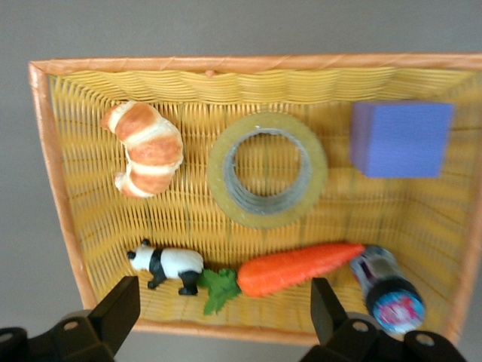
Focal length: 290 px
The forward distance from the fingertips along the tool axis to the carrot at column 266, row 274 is 15.4 cm.
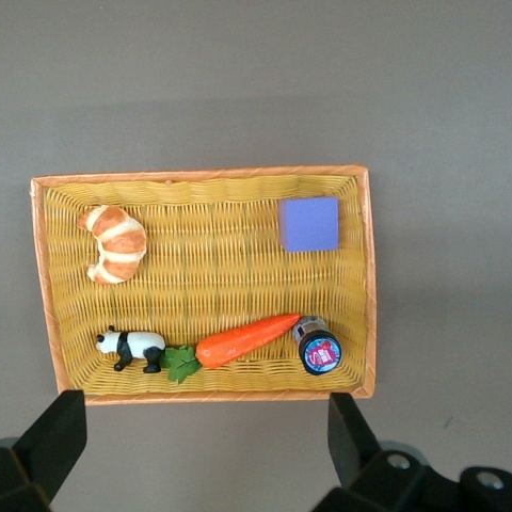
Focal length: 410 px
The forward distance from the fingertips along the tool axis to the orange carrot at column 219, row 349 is 35.9 cm.
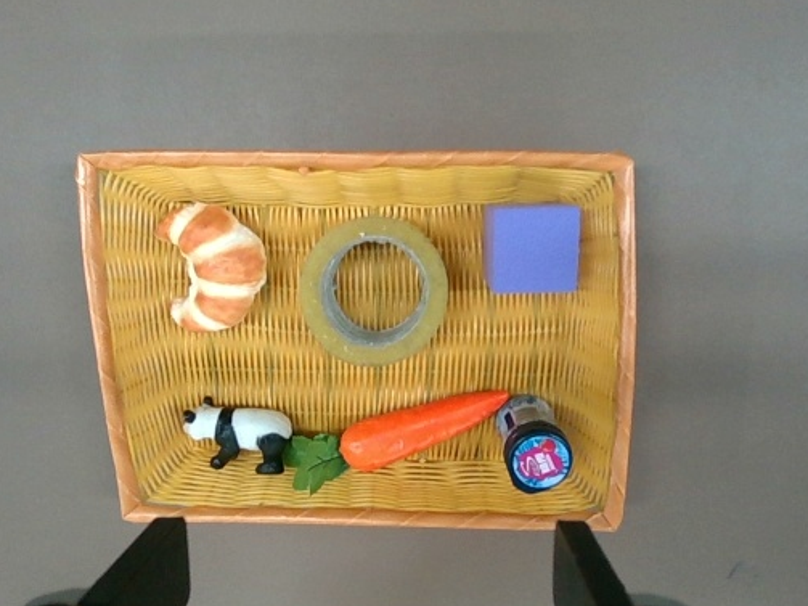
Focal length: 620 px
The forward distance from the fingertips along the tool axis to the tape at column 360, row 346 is 30.6 cm.
